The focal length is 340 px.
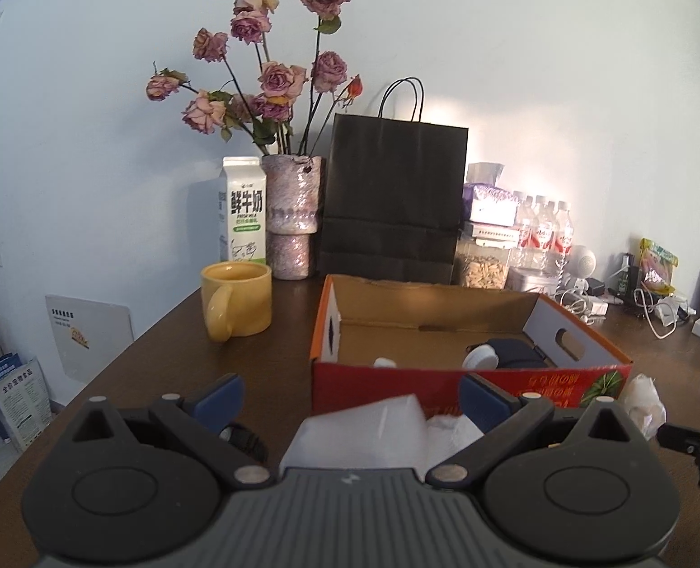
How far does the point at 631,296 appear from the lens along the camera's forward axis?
66.4 cm

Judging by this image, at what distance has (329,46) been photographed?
23.86 inches

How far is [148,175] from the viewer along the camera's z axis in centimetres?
70.2

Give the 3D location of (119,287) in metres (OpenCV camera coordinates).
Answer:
(-0.648, 0.005, 0.792)

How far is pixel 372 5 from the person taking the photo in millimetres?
567

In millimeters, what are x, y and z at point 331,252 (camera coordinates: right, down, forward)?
(-35, -59, 634)

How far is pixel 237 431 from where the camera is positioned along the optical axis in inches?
9.32

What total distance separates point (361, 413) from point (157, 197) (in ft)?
2.512

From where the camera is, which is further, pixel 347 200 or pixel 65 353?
pixel 65 353

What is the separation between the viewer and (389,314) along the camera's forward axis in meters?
0.471

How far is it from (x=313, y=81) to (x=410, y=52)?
0.287m

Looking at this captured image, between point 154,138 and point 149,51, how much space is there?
259 millimetres

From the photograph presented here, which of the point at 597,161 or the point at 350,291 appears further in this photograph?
the point at 597,161

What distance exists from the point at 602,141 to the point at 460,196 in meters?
0.497

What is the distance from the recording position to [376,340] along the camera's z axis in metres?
0.436

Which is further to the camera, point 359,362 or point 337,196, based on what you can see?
point 337,196

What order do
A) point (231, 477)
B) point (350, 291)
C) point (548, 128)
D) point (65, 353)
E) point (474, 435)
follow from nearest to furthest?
point (231, 477)
point (474, 435)
point (350, 291)
point (548, 128)
point (65, 353)

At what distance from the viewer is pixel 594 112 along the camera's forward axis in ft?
1.997

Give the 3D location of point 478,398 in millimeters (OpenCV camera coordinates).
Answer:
(49, 43, 117)

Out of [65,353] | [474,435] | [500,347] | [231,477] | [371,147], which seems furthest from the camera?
[65,353]

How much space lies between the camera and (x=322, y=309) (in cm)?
34.4

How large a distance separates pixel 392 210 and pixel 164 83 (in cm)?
49.6

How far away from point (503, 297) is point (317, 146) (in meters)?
0.466
